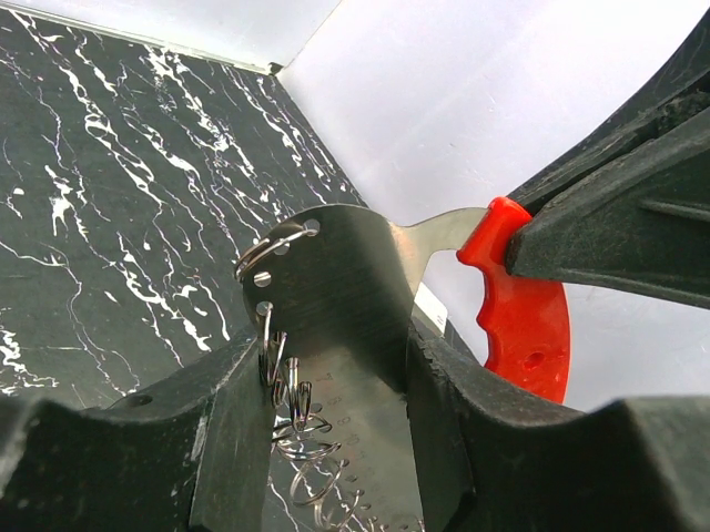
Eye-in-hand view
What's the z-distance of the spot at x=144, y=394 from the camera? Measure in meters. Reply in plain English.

The depth at the spot at x=144, y=394 is 0.081m.

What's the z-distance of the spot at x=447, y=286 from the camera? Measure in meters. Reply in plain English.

The depth at the spot at x=447, y=286 is 0.718m.

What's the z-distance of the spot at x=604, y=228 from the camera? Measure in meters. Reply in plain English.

The depth at the spot at x=604, y=228 is 0.110m.

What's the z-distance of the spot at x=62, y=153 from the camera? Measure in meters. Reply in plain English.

The depth at the spot at x=62, y=153 is 0.341m.

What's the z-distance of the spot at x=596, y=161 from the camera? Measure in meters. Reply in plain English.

The depth at the spot at x=596, y=161 is 0.116m.

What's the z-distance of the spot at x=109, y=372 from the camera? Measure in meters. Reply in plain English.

The depth at the spot at x=109, y=372 is 0.274m.

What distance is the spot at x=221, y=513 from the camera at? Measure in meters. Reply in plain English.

The distance between the lens and the spot at x=221, y=513 is 0.079m.

